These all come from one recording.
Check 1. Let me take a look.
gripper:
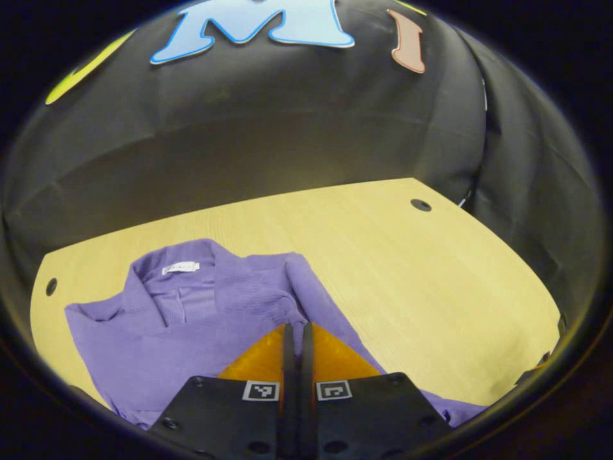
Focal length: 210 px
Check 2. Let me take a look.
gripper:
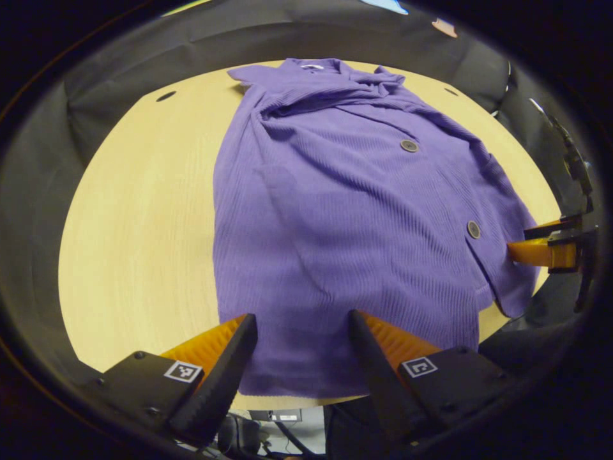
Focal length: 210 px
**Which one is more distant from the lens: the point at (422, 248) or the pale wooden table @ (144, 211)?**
the pale wooden table @ (144, 211)

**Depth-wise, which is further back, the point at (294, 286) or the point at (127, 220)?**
The point at (127, 220) is the farther one.

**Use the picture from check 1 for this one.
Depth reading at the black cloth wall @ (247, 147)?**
Close to 13.2 inches.

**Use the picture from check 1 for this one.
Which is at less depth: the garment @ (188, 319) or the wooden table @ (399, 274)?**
The garment is nearer the lens.

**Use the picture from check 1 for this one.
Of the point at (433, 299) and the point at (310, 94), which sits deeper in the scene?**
The point at (310, 94) is further away.

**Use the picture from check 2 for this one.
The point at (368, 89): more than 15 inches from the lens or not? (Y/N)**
N

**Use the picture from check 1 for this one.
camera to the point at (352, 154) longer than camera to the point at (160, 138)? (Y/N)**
Y

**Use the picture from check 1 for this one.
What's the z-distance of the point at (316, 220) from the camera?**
13.6 inches or so.

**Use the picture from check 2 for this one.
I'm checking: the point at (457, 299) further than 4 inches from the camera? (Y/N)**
Y

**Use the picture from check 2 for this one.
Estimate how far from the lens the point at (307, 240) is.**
Estimated at 6.9 inches.

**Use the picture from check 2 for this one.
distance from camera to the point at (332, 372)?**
Its depth is about 5.1 inches.

